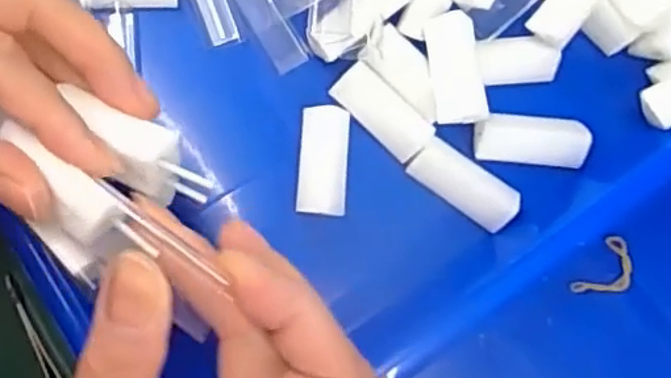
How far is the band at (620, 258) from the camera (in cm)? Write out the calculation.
Endpoints: (569, 283), (632, 283)
Physical size ≈ 2.6 cm
Size in the image = 632 - 569 = 63 px
Focal length ≈ 730 px
Distance = focal length × physical size / size in the image = 730 × 2.6 / 63 = 30.1 cm
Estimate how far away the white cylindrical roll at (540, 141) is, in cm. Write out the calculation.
Endpoints: (473, 135), (592, 146)
Physical size ≈ 5.1 cm
Size in the image = √((592 - 473)² + (146 - 135)²) = 120 px
Distance = focal length × physical size / size in the image = 730 × 5.1 / 120 = 31.0 cm
